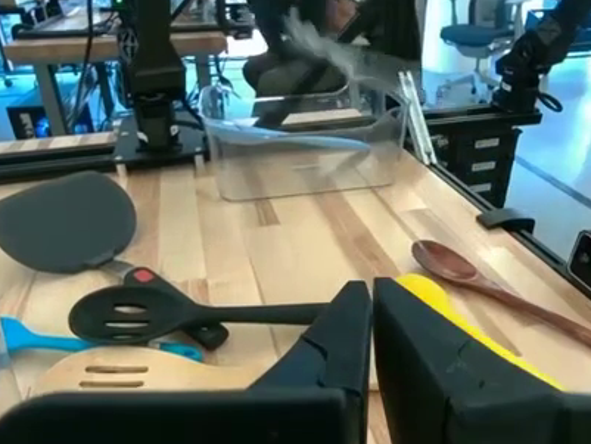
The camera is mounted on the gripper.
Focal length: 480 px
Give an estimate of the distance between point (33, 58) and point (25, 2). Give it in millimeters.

2187

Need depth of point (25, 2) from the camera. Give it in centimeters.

343.2

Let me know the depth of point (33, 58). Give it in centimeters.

172.1

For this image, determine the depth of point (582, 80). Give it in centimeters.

435.0

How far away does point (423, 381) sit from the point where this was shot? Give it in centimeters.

6.6

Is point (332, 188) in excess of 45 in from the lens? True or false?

False.

